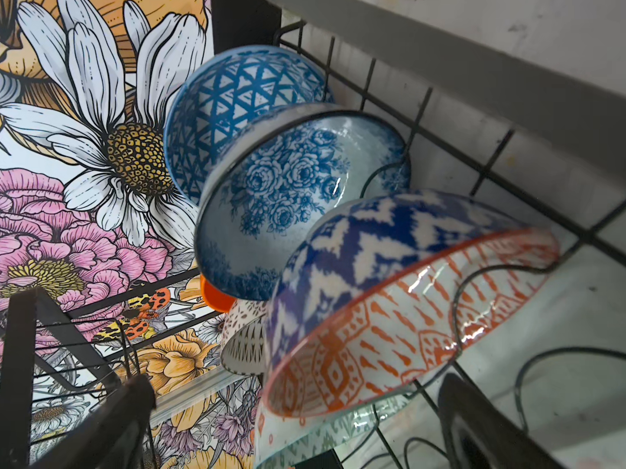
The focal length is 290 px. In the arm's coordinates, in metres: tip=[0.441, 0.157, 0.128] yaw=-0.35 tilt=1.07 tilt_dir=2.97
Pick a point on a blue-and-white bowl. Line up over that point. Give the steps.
Blue-and-white bowl: pixel (257, 78)
Where the gripper would land: (290, 391)
Error right in the image ≈ -0.157 m
Error up in the image ≈ 0.056 m
Image right, in the arm's axes = (cos(yaw), sin(yaw)) = (cos(-0.35), sin(-0.35)) = (0.939, -0.343)
Image up, in the arm's axes = (-sin(yaw), cos(yaw)) = (0.343, 0.939)
Move = error right × image right + error up × image up = -0.157 × (0.939, -0.343) + 0.056 × (0.343, 0.939) = (-0.128, 0.106) m
New position = tip + move = (0.441, 0.157) + (-0.128, 0.106) = (0.313, 0.263) m
Distance to move = √((-0.128)² + 0.106²) = 0.166 m
Lined up already (within 0.02 m)? 0.166 ≥ 0.02, so no
